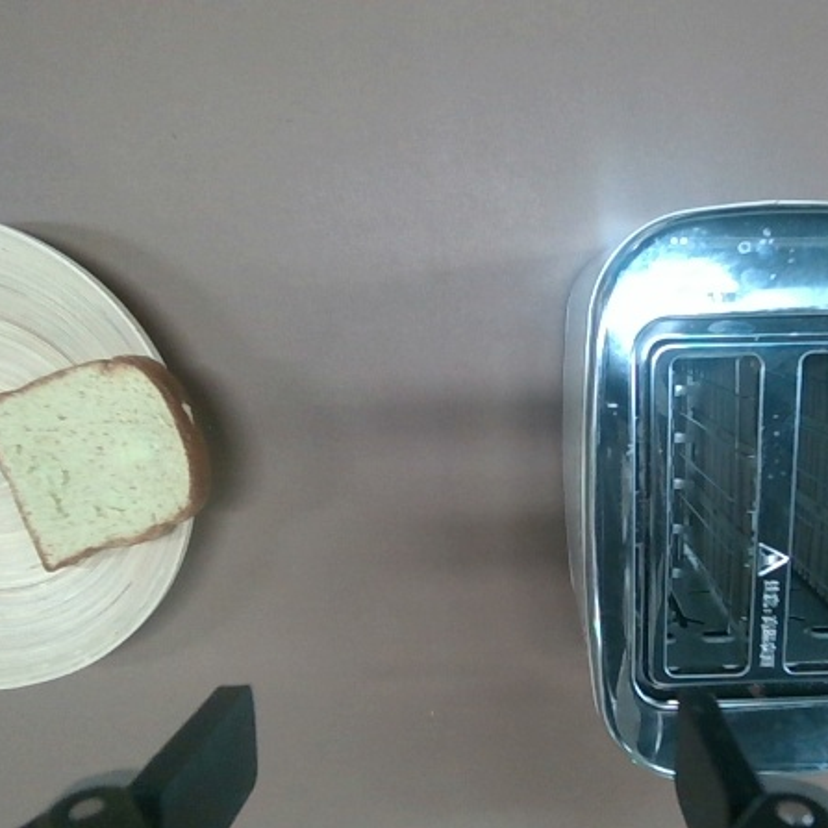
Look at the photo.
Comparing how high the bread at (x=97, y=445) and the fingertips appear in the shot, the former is higher.
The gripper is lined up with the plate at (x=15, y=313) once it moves 0.301 m left and 0.110 m up.
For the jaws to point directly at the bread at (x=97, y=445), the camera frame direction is up.
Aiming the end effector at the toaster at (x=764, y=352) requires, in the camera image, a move up.
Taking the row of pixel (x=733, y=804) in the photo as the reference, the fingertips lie above it.
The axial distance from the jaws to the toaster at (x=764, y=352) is 0.130 m.
